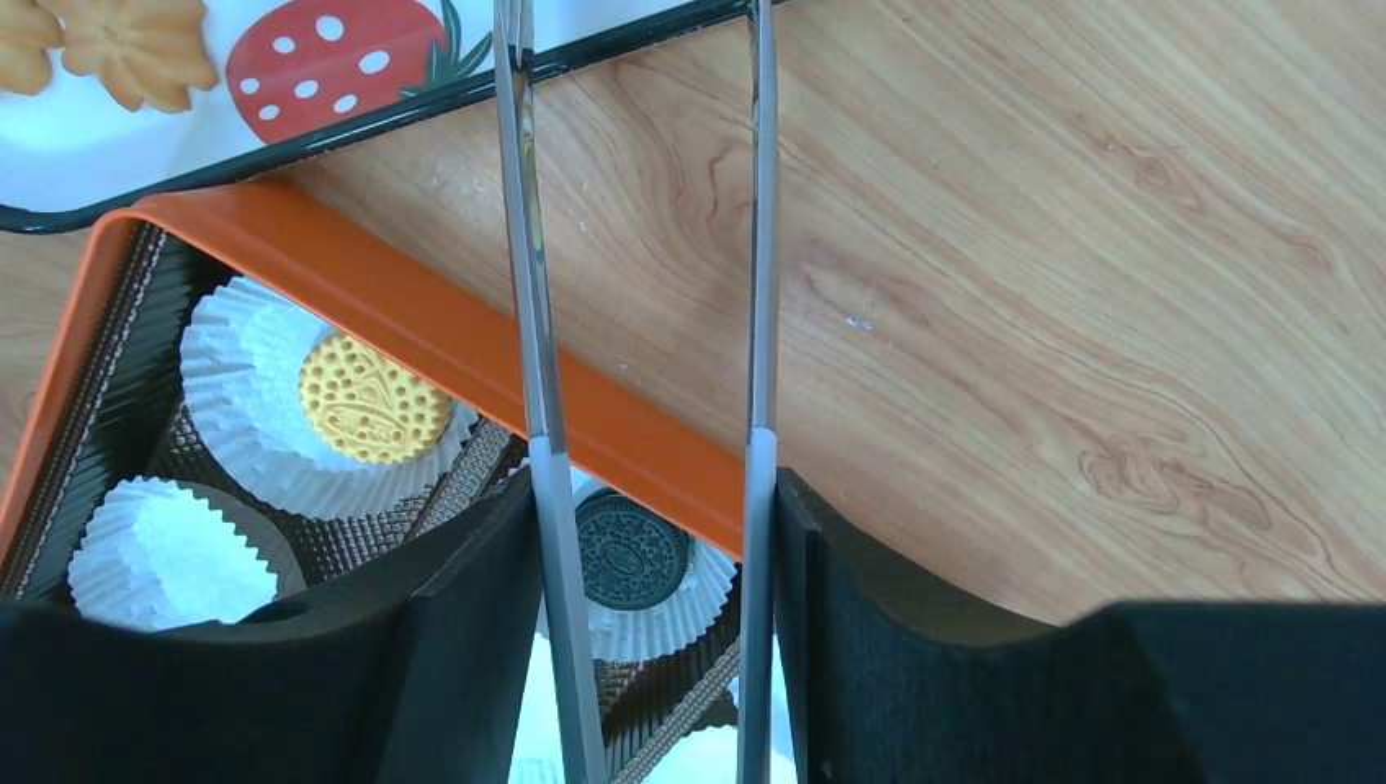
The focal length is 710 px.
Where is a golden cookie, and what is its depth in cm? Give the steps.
Position in the image: (378, 412)
Opposite edges: (303, 367), (431, 446)
Size in pixels = √((431 - 303)² + (446 - 367)²) = 150 px
True size ≈ 4.8 cm
Depth = focal length × true size / size in pixels = 710 × 4.8 / 150 = 22.7 cm
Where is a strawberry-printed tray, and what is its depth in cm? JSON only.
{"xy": [339, 69], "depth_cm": 20.4}
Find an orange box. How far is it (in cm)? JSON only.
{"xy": [252, 224], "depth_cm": 18.7}
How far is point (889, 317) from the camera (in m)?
0.235
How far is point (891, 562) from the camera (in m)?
0.092
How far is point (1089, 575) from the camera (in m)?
0.272
